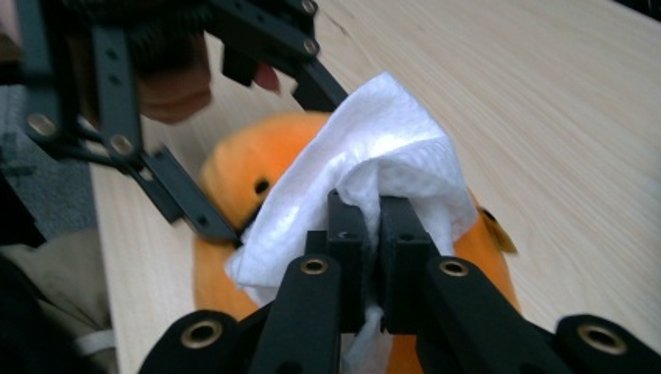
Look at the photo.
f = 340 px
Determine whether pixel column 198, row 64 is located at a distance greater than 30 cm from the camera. No
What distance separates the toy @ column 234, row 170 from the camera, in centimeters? 11.7 cm
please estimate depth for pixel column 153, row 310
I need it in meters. 0.188 m
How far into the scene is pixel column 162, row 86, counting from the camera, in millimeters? 166 mm
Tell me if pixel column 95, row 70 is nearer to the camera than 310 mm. Yes
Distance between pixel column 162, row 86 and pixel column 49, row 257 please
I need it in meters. 0.232 m
